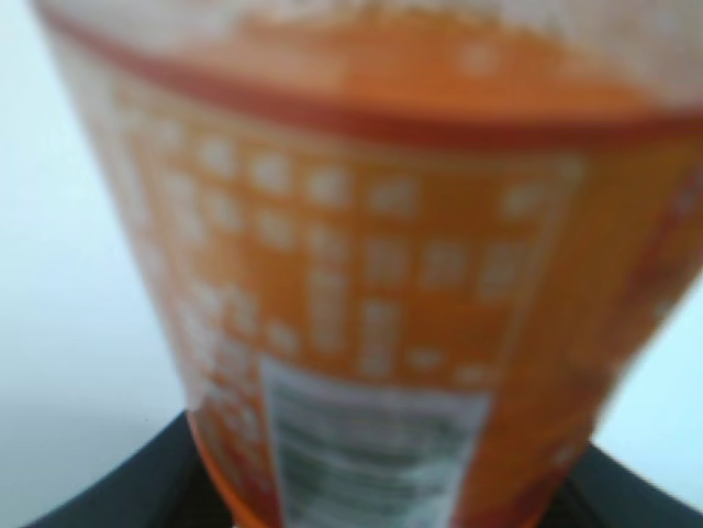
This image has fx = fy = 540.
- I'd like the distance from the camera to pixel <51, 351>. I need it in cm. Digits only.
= 19.3
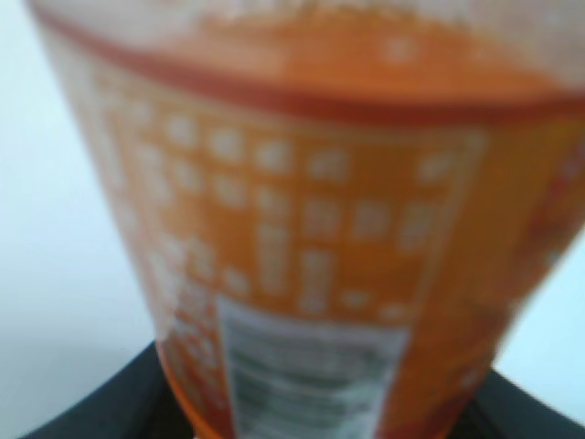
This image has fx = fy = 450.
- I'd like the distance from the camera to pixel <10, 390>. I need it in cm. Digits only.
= 16.2
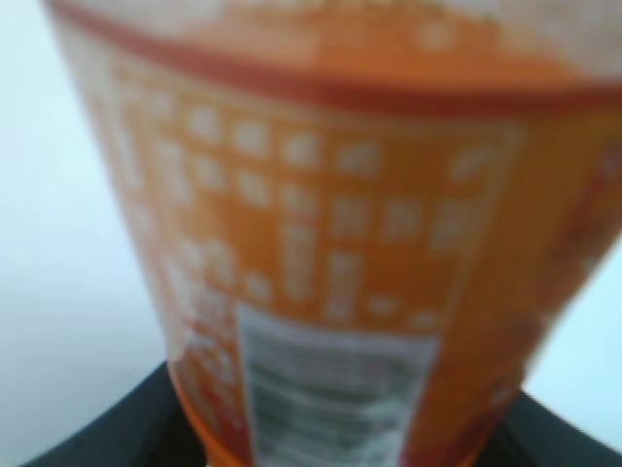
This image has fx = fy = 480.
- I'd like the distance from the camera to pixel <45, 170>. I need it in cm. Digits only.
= 23.9
